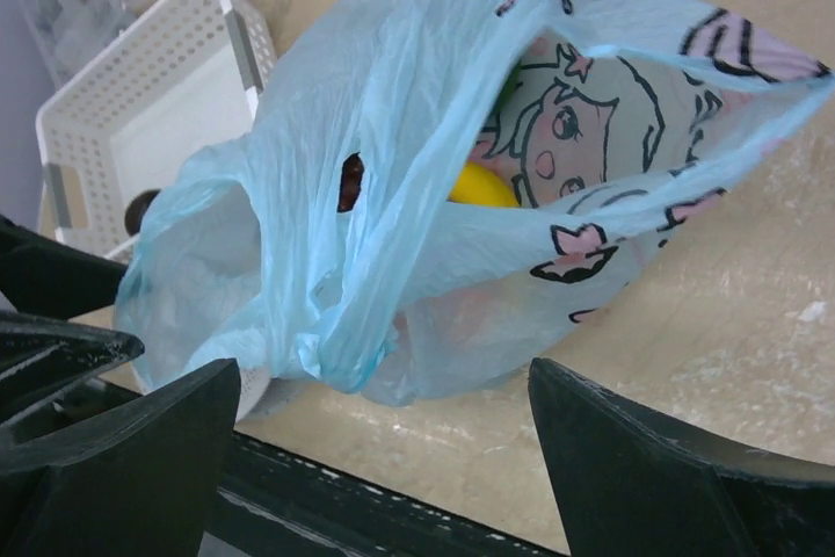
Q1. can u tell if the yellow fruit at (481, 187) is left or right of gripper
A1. Pretty sure it's right.

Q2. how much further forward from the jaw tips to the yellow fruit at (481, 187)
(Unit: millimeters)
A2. 227 millimeters ahead.

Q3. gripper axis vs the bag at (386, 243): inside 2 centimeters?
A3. Yep.

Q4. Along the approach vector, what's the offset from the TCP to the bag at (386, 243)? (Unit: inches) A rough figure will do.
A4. Approx. 2 inches.

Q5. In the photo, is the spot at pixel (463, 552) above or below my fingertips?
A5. In the photo, the spot at pixel (463, 552) is below the fingertips.

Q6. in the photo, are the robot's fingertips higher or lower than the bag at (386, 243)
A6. In the photo, the robot's fingertips appear lower than the bag at (386, 243).

